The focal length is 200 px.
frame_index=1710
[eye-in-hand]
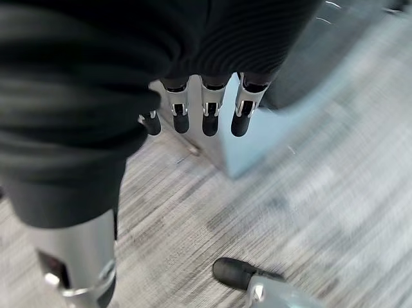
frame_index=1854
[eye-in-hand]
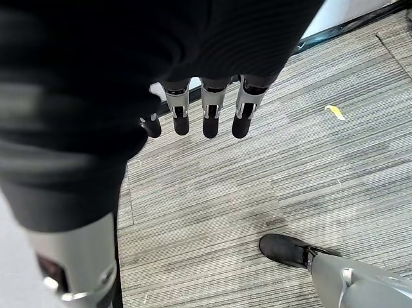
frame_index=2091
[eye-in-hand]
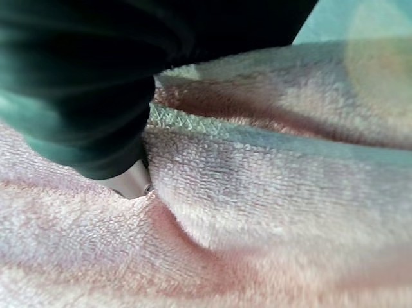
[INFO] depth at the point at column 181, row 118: 7.7 cm
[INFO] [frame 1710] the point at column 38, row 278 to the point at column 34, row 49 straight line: 87.1 cm
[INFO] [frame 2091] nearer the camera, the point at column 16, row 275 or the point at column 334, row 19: the point at column 16, row 275
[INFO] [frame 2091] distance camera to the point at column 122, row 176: 6.9 cm
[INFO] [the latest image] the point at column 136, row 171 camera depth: 7.0 cm
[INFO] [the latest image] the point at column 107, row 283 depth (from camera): 8.8 cm
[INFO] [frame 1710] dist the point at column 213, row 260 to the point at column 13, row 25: 63.8 cm
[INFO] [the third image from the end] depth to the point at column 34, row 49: 3.7 cm
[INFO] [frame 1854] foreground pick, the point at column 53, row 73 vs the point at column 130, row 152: the point at column 53, row 73
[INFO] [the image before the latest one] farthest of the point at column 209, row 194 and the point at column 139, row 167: the point at column 139, row 167
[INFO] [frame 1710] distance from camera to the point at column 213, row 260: 59.1 cm
